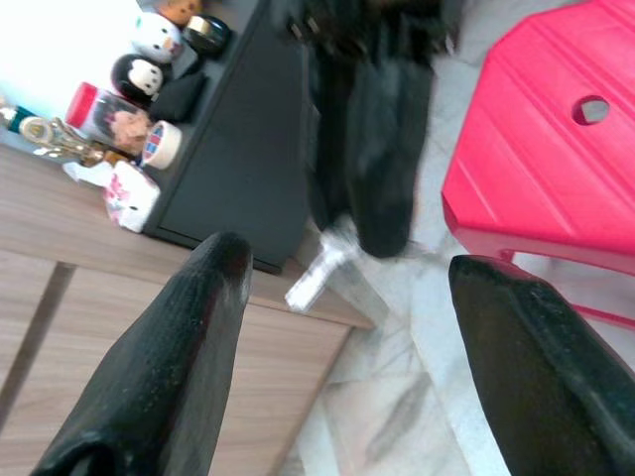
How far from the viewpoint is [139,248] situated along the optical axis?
2.352 feet

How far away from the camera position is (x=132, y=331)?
6.3cm

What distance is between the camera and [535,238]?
0.37m

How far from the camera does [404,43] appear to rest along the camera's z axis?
0.11 metres

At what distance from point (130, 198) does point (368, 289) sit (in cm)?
61.0

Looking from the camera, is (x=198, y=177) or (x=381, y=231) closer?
(x=381, y=231)

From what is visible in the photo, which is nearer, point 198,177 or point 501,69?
point 501,69

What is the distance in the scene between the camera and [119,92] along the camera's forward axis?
98.8 centimetres

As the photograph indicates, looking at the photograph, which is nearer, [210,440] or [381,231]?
[210,440]

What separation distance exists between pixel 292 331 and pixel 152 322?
2.661 ft

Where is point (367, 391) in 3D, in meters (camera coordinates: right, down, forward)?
(0.112, 0.371, 0.965)

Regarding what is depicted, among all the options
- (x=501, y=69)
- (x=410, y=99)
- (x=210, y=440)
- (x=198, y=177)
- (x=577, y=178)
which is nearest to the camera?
(x=210, y=440)

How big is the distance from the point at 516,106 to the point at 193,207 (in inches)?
23.99

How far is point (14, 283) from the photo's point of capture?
52.3cm

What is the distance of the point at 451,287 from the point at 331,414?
101.4cm

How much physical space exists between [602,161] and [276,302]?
0.60 m

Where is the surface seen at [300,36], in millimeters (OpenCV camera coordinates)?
(-7, -65, 129)

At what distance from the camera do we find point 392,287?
3.297 ft

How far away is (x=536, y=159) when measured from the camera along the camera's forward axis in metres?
0.39

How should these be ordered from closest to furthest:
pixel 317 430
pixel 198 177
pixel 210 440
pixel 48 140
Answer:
pixel 210 440, pixel 198 177, pixel 48 140, pixel 317 430

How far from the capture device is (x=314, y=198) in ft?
0.51

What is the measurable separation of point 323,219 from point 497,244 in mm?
332

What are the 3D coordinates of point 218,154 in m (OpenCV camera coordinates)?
(-0.204, -0.166, 0.799)
